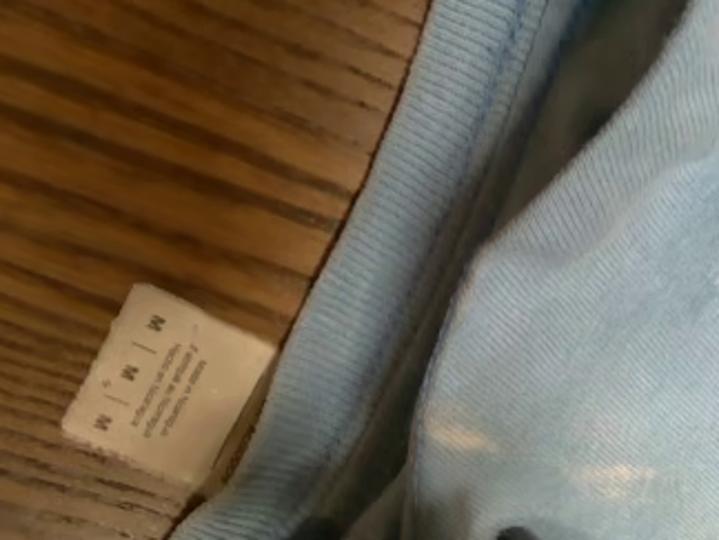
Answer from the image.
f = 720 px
| the small tag @ [178, 367] → the cloth @ [666, 350] length | 7.5 centimetres |
| grip width for the small tag @ [178, 367] | 2.3 centimetres |
